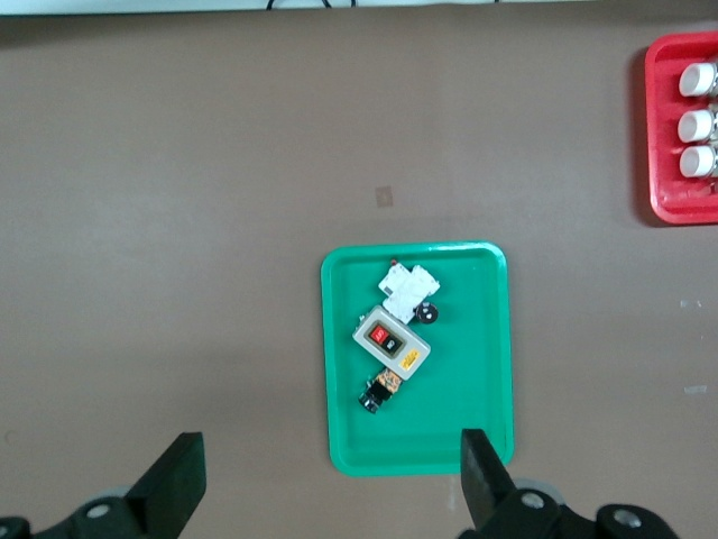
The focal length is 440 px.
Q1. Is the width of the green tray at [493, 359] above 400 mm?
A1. No.

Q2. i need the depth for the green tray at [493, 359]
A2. Approx. 632 mm.

